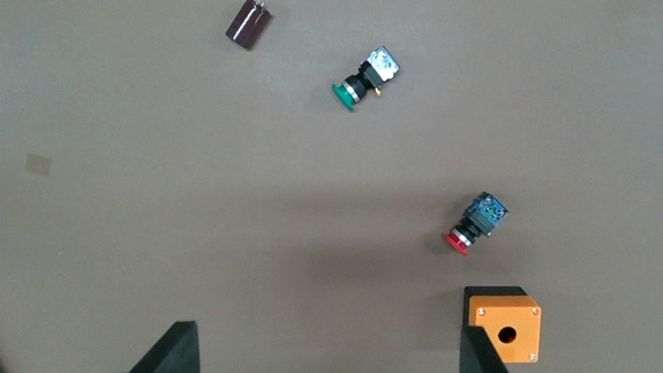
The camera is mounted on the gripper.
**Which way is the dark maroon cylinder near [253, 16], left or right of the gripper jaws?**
left

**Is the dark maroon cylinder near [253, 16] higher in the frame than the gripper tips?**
yes

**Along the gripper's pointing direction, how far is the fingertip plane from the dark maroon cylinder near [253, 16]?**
37.3 centimeters

